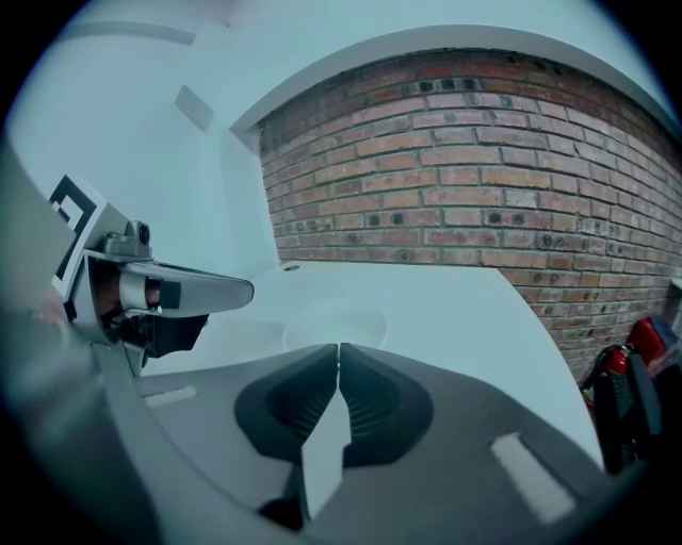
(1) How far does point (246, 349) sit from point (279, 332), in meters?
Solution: 0.071 meters
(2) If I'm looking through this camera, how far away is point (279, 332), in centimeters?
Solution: 29.5 centimeters
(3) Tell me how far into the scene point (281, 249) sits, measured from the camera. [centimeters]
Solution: 76.5 centimeters
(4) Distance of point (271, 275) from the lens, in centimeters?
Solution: 61.3 centimeters
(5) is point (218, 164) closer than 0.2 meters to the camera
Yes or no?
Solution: no
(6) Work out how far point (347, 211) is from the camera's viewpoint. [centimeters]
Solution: 54.5 centimeters
